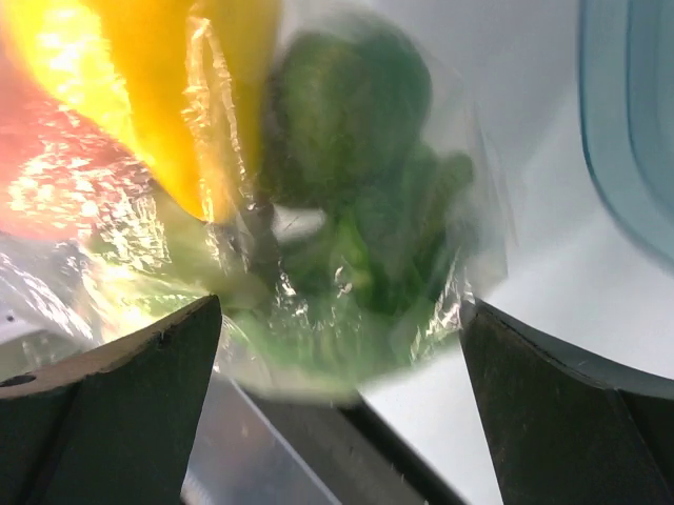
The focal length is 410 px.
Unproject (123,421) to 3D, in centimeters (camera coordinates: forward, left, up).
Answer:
(7.9, 4.2, -3.2)

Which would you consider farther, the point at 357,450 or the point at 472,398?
the point at 357,450

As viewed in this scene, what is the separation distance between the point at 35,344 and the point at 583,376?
1163mm

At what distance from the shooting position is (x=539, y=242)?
27.6 cm

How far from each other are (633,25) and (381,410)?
1.183 ft

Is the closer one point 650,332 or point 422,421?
point 650,332

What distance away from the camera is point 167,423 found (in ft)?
0.330

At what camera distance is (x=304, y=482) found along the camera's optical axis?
532 mm

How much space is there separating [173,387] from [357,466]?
1.367 feet

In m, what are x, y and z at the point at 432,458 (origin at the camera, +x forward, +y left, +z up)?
(0.393, -0.088, -0.195)

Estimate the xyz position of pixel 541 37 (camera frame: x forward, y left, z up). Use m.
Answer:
(0.242, -0.120, 0.129)

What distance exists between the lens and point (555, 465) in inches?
3.27

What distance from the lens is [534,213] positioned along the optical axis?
0.273m

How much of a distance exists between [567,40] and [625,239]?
0.122 m

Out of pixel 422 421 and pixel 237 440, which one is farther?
pixel 237 440

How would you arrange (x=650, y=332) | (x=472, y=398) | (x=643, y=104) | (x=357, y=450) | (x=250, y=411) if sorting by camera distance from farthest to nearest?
(x=250, y=411) > (x=357, y=450) > (x=472, y=398) > (x=650, y=332) > (x=643, y=104)

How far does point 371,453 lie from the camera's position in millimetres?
443

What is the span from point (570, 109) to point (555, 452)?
0.226 m

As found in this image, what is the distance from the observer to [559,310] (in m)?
0.280

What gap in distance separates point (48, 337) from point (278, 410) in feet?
2.465

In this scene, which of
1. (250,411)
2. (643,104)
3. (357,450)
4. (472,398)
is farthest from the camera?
(250,411)

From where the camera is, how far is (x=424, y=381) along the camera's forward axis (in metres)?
0.370

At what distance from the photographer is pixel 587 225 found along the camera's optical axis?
0.256 metres
